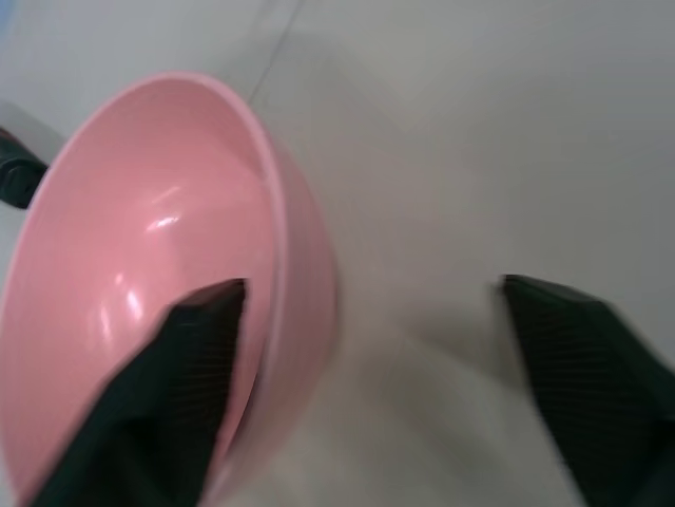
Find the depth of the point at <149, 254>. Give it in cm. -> Approx. 17.4 centimetres.
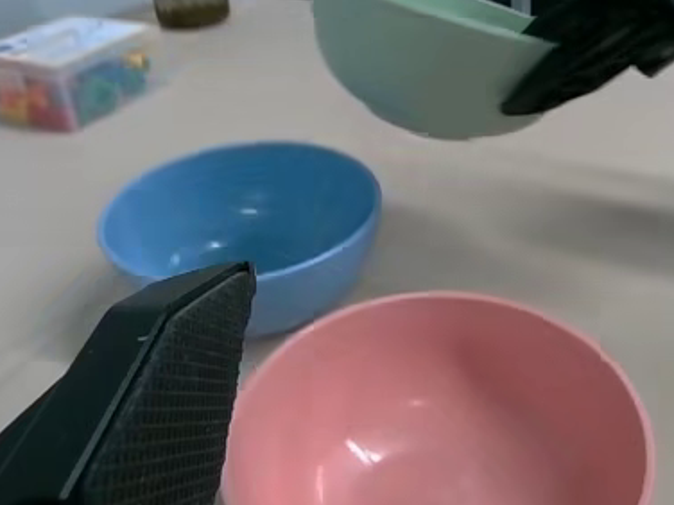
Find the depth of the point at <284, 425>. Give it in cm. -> Approx. 27.3 centimetres.
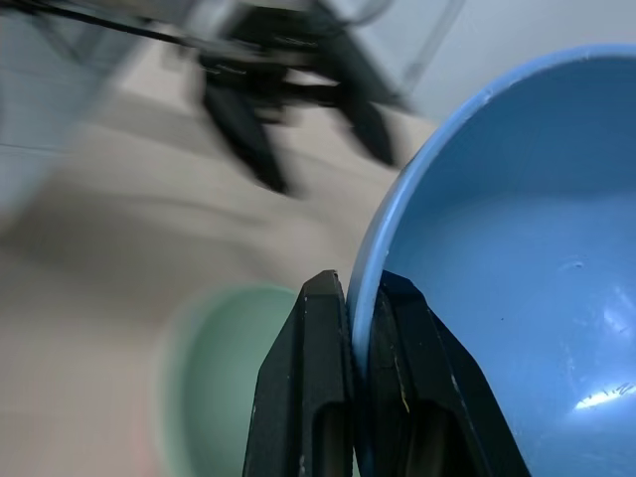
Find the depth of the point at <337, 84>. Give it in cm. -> Approx. 21.6 centimetres.
